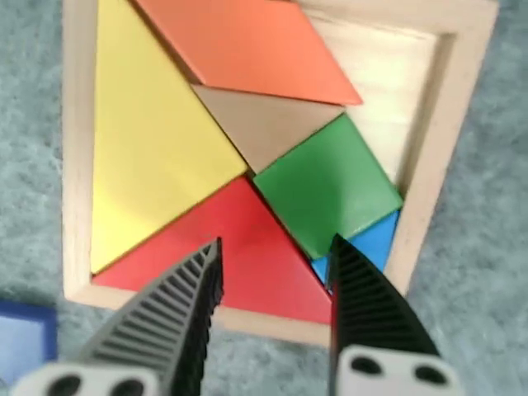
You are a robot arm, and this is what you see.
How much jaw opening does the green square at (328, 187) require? 3.2 cm
